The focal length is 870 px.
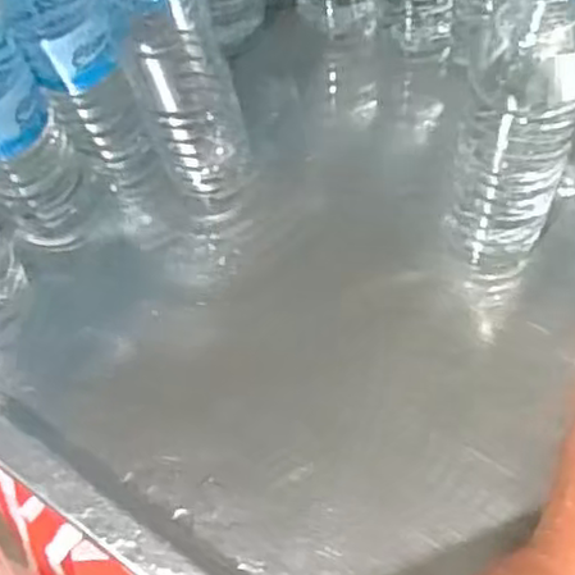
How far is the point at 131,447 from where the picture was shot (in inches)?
21.01

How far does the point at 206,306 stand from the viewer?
603 millimetres

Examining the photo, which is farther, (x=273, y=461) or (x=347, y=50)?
(x=347, y=50)

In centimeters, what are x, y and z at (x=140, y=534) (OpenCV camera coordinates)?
(-8.6, 14.5, 50.0)

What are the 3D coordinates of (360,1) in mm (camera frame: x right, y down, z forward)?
(54, -209, 654)

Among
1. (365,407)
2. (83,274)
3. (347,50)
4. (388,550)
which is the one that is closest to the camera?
(388,550)

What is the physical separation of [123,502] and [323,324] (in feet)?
0.57

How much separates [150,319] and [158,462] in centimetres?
11.6

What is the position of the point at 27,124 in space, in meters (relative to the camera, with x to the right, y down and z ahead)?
(-0.150, -0.093, 0.513)

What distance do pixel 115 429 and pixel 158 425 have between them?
2.7 cm

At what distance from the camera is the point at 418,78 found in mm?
686

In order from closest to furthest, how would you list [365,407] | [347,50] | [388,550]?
[388,550]
[365,407]
[347,50]

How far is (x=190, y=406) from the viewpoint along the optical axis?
0.56 m

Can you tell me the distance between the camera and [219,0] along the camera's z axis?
24.18 inches

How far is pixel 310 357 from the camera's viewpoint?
1.885 ft

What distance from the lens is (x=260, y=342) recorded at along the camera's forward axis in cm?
58.4

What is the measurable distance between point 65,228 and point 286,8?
245 millimetres

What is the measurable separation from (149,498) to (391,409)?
0.16 meters

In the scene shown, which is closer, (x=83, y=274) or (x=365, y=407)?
(x=365, y=407)

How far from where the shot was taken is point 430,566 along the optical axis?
48.7cm

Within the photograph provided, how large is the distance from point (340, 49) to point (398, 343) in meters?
0.27

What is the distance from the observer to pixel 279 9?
2.252ft
